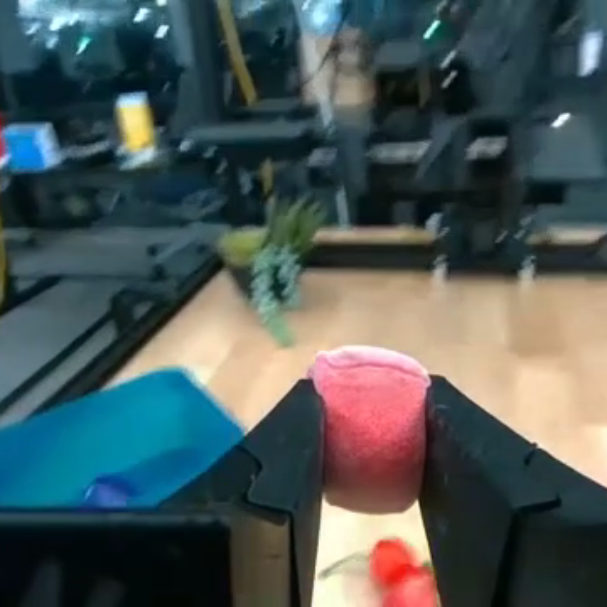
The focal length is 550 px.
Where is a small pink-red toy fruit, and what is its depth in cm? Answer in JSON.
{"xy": [370, 424], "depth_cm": 8.9}
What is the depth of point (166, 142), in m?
2.18
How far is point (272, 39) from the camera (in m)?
2.79
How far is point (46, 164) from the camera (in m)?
2.05
